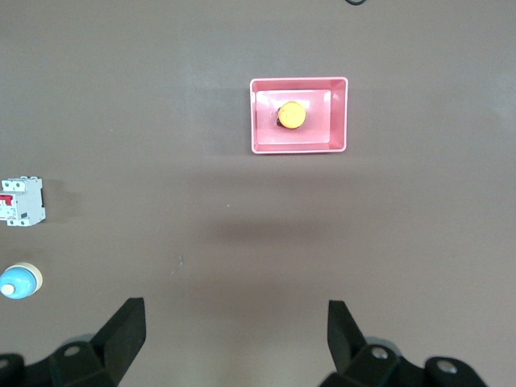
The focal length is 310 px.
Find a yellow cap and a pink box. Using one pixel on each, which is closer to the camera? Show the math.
Yellow cap: at (291, 113), depth ≈ 45.0 cm
Pink box: at (323, 96), depth ≈ 52.3 cm
Comparison: 45.0 < 52.3
Answer: yellow cap
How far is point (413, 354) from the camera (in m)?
0.630
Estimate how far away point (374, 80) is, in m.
0.522
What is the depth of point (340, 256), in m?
0.586
